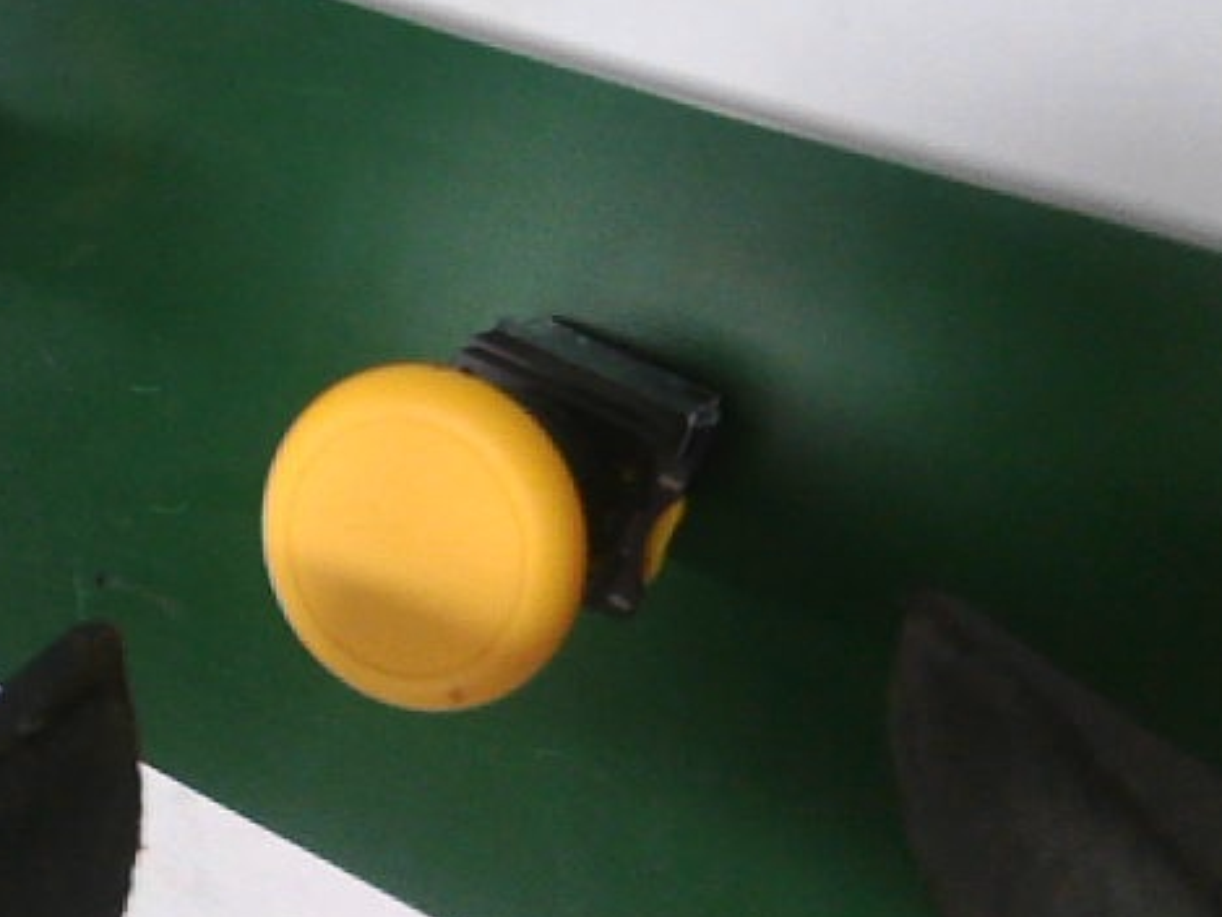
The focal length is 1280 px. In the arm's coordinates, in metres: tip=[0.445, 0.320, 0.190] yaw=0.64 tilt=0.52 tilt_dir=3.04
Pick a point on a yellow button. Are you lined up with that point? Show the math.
Yellow button: at (420, 509)
Spot straight below the gripper: (765, 545)
Offset right in the image ≈ -0.023 m
Offset up in the image ≈ 0.015 m
Image right, in the arm's axes = (cos(yaw), sin(yaw)) = (cos(0.64), sin(0.64)) = (0.802, 0.597)
Image up, in the arm's axes = (-sin(yaw), cos(yaw)) = (-0.597, 0.802)
Move = offset right × image right + offset up × image up = -0.023 × (0.802, 0.597) + 0.015 × (-0.597, 0.802) = (-0.027, -0.002) m
New position = tip + move = (0.445, 0.320) + (-0.027, -0.002) = (0.418, 0.318) m
Length of the move = √((-0.027)² + (-0.002)²) = 0.027 m
Lined up (within 0.02 m)? 0.027 ≥ 0.02, so no
